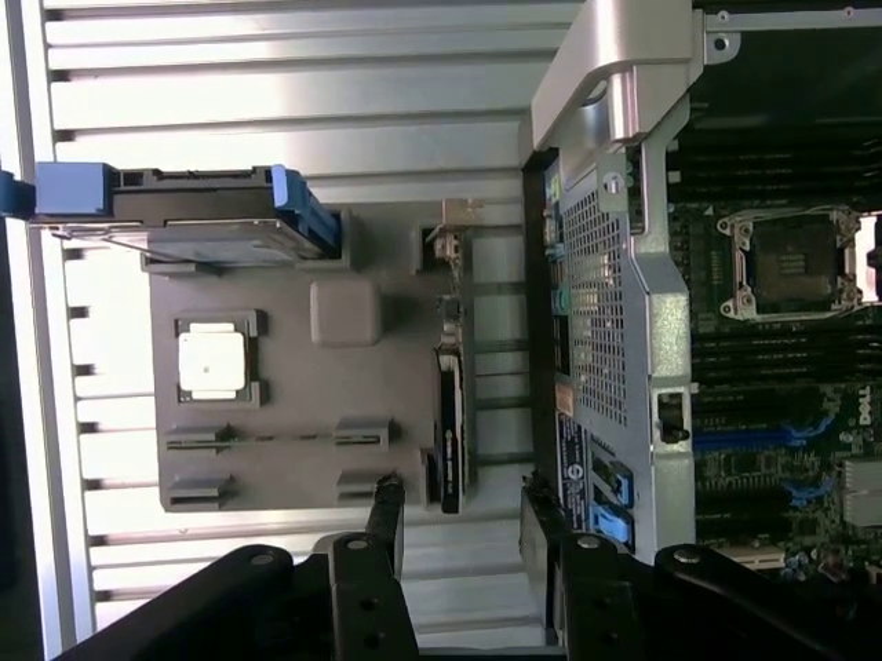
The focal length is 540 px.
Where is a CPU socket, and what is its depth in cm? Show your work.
Location: (801, 262)
Edges: (734, 267), (870, 261)
Span in the image = √((870 - 734)² + (267 - 261)²) = 136 px
Real span ≈ 8.9 cm
Distance from the camera = focal length × real span / span in the image = 540 × 8.9 / 136 = 35.3 cm
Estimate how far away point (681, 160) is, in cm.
35.2
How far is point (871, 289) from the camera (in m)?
0.353
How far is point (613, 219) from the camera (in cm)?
23.7
